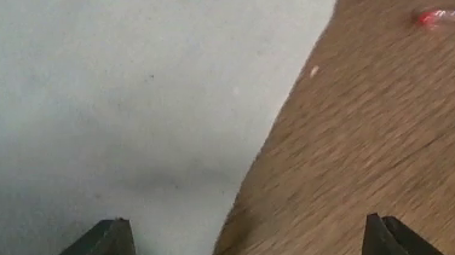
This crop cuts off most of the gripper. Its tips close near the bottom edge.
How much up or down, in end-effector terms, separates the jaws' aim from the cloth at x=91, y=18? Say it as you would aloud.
four centimetres up
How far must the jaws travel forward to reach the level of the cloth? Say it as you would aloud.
three centimetres
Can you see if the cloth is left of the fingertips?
yes
